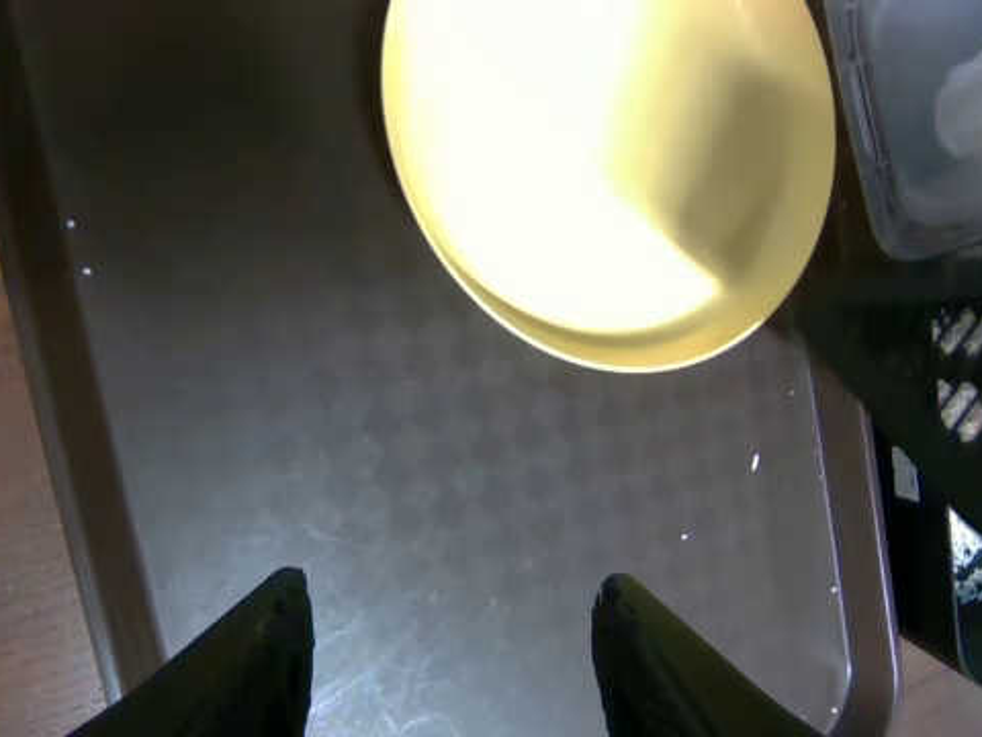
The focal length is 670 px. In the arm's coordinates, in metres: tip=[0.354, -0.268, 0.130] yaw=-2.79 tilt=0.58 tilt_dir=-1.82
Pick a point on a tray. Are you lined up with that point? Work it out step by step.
Tray: pixel (301, 418)
Spot straight below the gripper: (311, 475)
Offset right in the picture ≈ -0.003 m
Offset up in the picture ≈ 0.018 m
Picture right, in the arm's axes = (cos(yaw), sin(yaw)) = (cos(-2.79), sin(-2.79)) = (-0.939, -0.344)
Picture up, in the arm's axes = (-sin(yaw), cos(yaw)) = (0.344, -0.939)
Move = offset right × picture right + offset up × picture up = -0.003 × (-0.939, -0.344) + 0.018 × (0.344, -0.939) = (0.009, -0.016) m
Goal = tip + move = (0.354, -0.268) + (0.009, -0.016) = (0.363, -0.284) m
Distance to move = √(0.009² + (-0.016)²) = 0.018 m
Lined up (within 0.02 m)? 0.018 < 0.02, so yes
